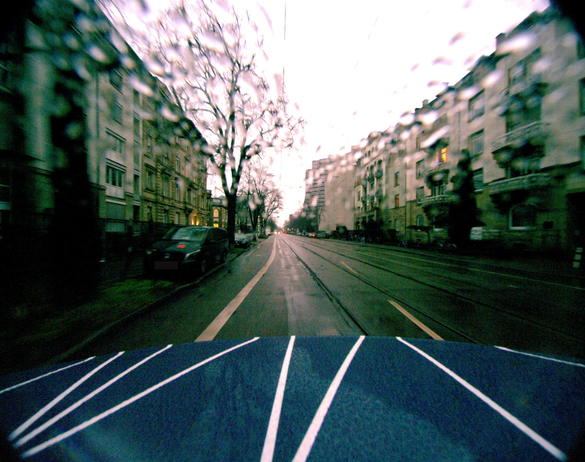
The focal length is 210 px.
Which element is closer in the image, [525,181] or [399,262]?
[399,262]

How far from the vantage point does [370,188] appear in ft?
131

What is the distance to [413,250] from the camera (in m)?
17.2

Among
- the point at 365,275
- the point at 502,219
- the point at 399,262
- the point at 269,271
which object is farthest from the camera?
the point at 502,219

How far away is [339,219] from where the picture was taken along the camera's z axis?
63.2m

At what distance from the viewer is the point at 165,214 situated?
25.2m

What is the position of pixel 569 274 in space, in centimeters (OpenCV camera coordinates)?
(1108, 167, 825)

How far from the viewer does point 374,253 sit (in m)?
15.5

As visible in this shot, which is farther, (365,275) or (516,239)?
(516,239)

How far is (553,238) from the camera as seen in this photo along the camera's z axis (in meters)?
13.4

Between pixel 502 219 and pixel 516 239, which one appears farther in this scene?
pixel 502 219

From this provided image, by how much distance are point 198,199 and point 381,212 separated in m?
31.1

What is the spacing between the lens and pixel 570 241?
1294 centimetres

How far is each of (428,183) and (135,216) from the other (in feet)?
104

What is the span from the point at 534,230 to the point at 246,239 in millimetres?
22185

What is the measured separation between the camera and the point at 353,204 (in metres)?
54.8

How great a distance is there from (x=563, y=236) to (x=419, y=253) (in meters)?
8.18

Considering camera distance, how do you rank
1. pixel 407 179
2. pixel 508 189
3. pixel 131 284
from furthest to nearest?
pixel 407 179
pixel 508 189
pixel 131 284

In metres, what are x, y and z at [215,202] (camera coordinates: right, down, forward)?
(-18.92, -7.41, 49.97)

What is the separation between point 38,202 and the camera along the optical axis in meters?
11.7

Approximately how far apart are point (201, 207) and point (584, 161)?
136ft

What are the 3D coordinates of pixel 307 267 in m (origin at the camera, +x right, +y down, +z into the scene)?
(0.61, 1.55, 9.26)

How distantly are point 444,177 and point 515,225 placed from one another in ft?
25.3
